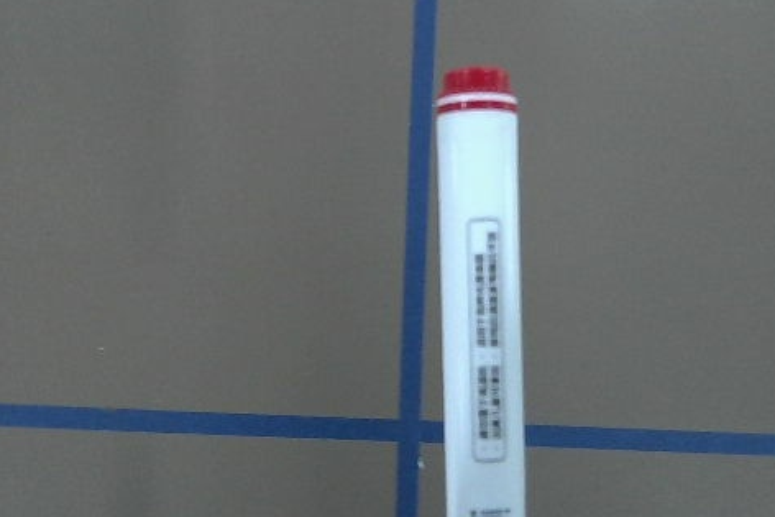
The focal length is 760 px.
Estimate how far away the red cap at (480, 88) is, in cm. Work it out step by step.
Real size ~ 1.2 cm
Edges: (442, 89), (509, 88)
Apparent size = sqrt((509 - 442)**2 + (89 - 88)**2) = 67 px
Depth = focal length * real size / apparent size = 760 * 1.2 / 67 = 13.6 cm
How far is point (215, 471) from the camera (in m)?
0.341
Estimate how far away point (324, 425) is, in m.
0.343
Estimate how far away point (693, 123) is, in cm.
35.5
